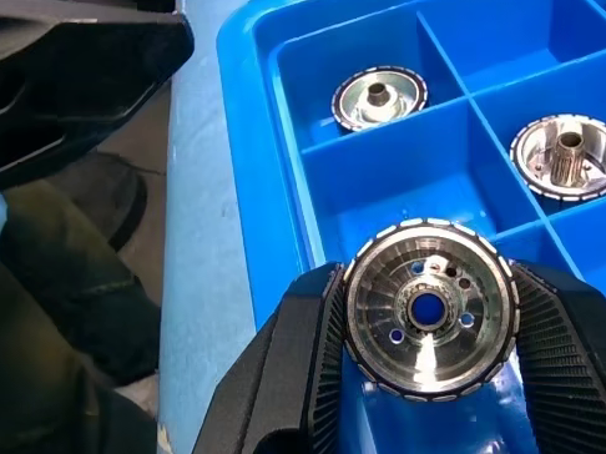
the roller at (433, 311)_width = 0.03m
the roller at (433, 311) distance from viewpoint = 0.10m
